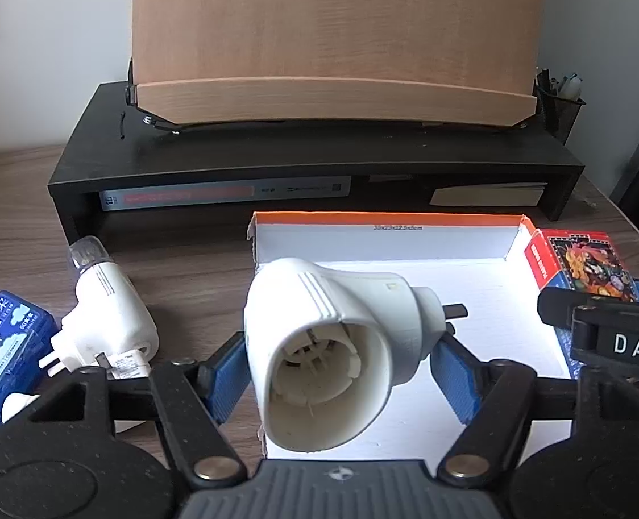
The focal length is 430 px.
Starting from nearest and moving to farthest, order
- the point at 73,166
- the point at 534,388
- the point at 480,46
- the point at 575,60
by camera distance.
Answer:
1. the point at 534,388
2. the point at 73,166
3. the point at 480,46
4. the point at 575,60

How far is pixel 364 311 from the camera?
0.11 m

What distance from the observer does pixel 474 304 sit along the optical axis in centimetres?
31.9

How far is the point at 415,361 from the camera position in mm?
126

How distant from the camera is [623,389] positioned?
0.08m

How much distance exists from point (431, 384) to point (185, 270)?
0.659ft

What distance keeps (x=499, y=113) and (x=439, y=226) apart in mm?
149

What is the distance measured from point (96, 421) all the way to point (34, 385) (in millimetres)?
210

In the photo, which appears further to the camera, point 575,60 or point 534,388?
point 575,60

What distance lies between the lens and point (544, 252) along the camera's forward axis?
19.5cm

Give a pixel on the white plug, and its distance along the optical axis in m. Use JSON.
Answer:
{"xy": [329, 351], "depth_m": 0.130}

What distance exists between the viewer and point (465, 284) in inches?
13.14

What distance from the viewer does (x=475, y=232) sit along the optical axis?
33.4cm

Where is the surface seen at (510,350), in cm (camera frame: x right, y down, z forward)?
(14.2, 6.9, 29.0)

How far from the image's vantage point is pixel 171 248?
33.6 cm

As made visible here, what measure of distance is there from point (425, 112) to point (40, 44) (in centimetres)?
42.9

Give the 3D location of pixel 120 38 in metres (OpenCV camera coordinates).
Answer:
(-0.224, -0.239, 0.385)

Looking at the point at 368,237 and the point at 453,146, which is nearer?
the point at 368,237
